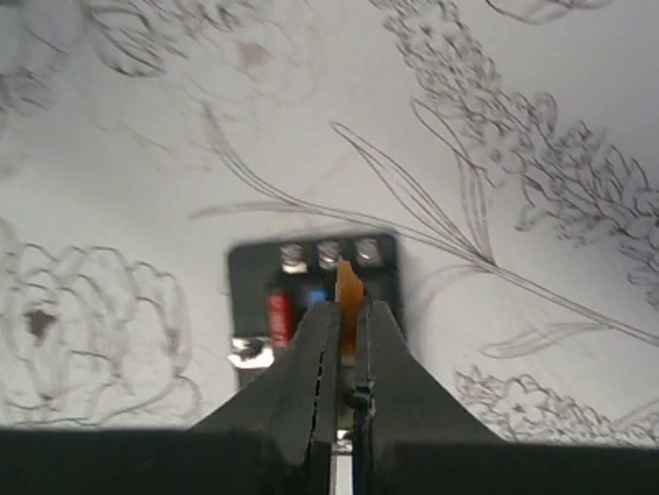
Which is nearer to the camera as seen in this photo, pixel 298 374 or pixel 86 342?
pixel 298 374

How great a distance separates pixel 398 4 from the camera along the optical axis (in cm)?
24.6

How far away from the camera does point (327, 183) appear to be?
257 mm

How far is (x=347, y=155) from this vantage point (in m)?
0.254

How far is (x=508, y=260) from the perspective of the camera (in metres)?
0.238

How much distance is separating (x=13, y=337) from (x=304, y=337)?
9.27 inches

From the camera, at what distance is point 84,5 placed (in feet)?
0.935

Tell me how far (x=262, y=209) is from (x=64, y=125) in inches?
3.99

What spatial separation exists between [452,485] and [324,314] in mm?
98

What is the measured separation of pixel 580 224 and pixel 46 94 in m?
0.234

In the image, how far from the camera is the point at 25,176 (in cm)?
29.7

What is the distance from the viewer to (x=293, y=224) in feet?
0.858

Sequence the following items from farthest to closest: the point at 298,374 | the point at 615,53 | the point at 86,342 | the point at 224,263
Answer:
the point at 86,342 → the point at 224,263 → the point at 615,53 → the point at 298,374

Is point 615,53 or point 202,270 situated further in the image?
point 202,270

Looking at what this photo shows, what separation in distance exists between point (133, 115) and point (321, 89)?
8.5cm

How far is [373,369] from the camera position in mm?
100

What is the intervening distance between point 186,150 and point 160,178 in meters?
0.017

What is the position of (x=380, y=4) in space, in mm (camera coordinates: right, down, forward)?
(20, -94, 247)

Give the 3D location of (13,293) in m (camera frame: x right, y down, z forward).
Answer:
(-0.145, 0.021, 0.302)

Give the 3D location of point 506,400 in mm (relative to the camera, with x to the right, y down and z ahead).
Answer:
(67, 57, 240)

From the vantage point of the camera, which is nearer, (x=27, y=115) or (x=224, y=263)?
(x=224, y=263)

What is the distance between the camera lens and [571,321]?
233 millimetres

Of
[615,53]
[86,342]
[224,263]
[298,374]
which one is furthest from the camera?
[86,342]
